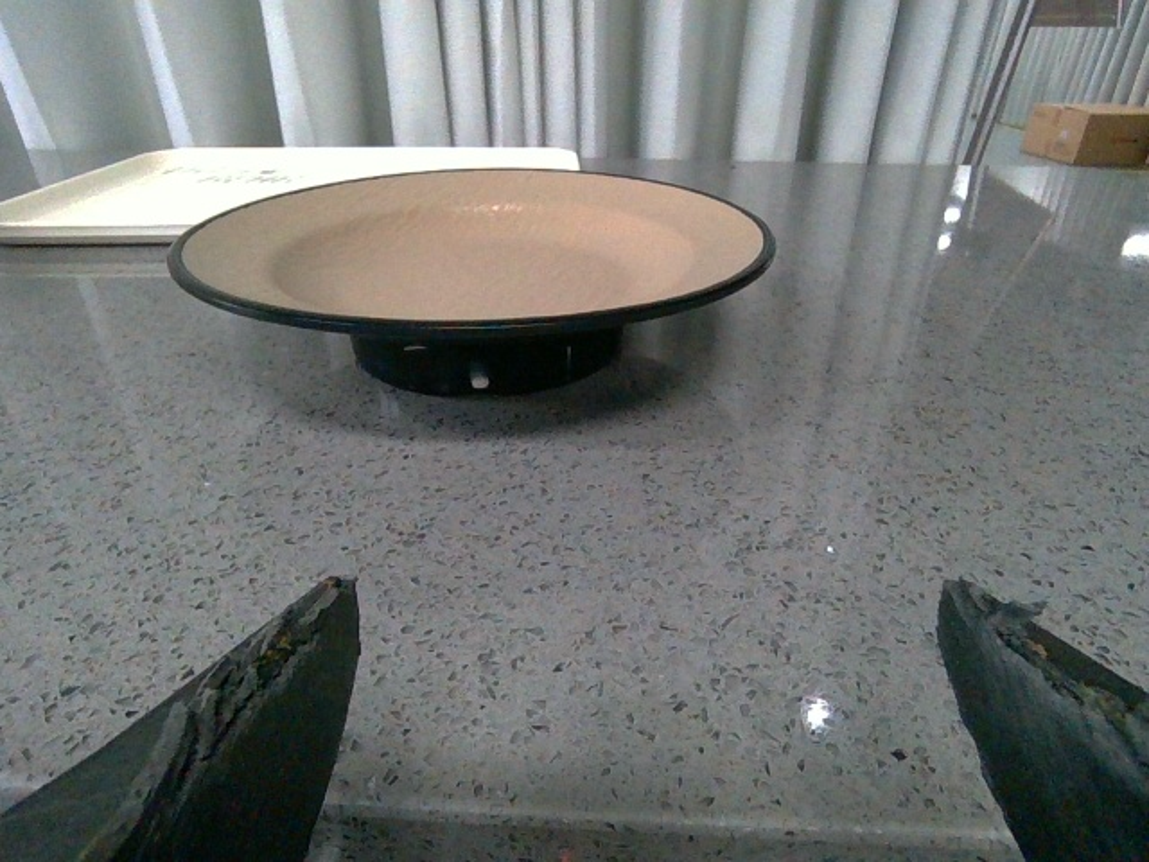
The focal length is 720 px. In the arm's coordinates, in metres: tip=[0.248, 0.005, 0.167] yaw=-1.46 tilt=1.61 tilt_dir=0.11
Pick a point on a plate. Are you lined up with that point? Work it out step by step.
Plate: pixel (476, 252)
Where the gripper would land, going straight down: (628, 819)
Offset right in the image: about -0.057 m
Offset up in the image: about 0.267 m
Image right, in the arm's axes = (cos(yaw), sin(yaw)) = (cos(-1.46), sin(-1.46)) = (0.111, -0.994)
Image up, in the arm's axes = (-sin(yaw), cos(yaw)) = (0.994, 0.111)
Move = offset right * image right + offset up * image up = -0.057 * (0.111, -0.994) + 0.267 * (0.994, 0.111) = (0.259, 0.086) m
New position = tip + move = (0.248, 0.005) + (0.259, 0.086) = (0.507, 0.091) m
Distance to move = sqrt(0.259^2 + 0.086^2) = 0.273 m
Lined up (within 0.02 m)? 0.273 >= 0.02, so no
